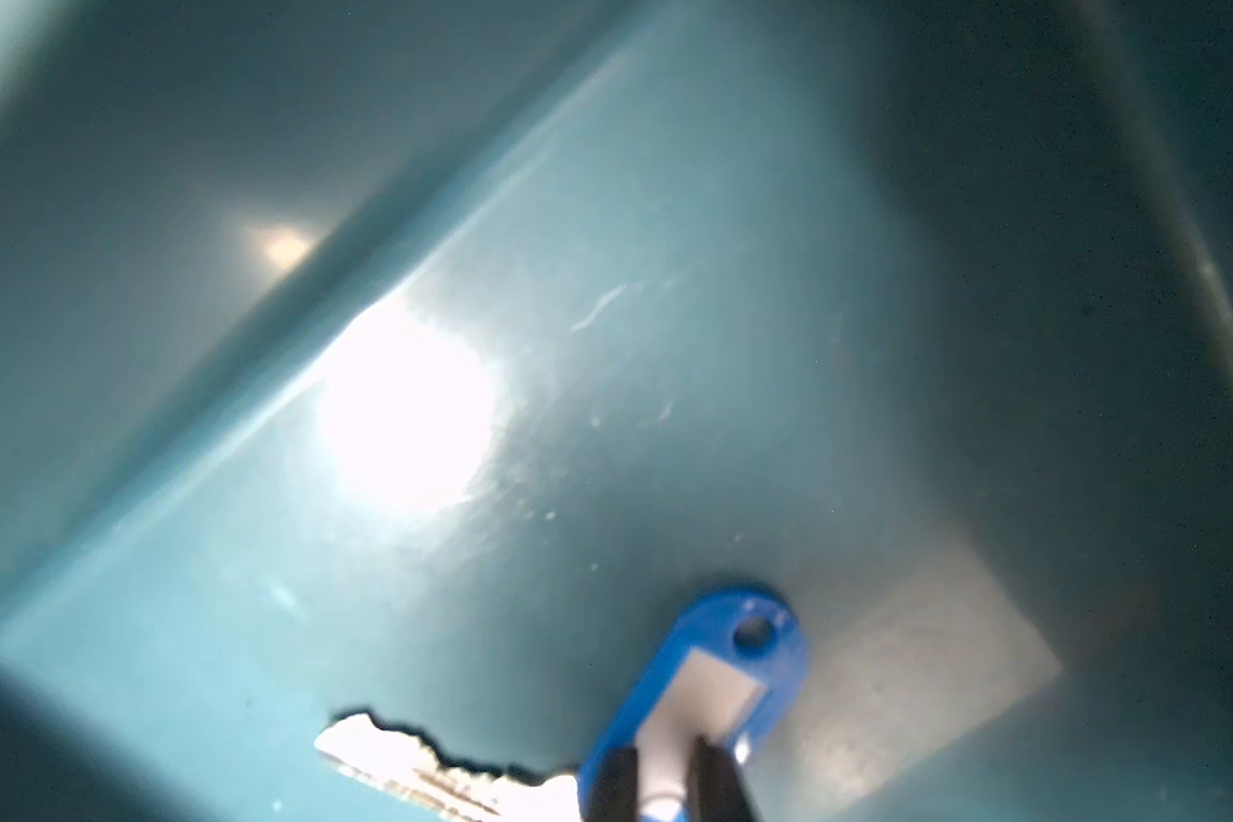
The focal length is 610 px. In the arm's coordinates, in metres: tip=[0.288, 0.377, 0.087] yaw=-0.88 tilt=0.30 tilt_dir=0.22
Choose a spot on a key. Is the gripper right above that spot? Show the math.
Key: pixel (521, 818)
Spot straight below the gripper: (665, 773)
Error right in the picture ≈ -0.023 m
Error up in the picture ≈ -0.011 m
Picture right, in the arm's axes = (cos(yaw), sin(yaw)) = (cos(-0.88), sin(-0.88)) = (0.637, -0.771)
Picture up, in the arm's axes = (-sin(yaw), cos(yaw)) = (0.771, 0.637)
Move = error right × picture right + error up × picture up = -0.023 × (0.637, -0.771) + (-0.011) × (0.771, 0.637) = (-0.023, 0.011) m
New position = tip + move = (0.288, 0.377) + (-0.023, 0.011) = (0.265, 0.388) m
Distance to move = √((-0.023)² + 0.011²) = 0.025 m
Lined up (within 0.02 m)? 0.025 ≥ 0.02, so no
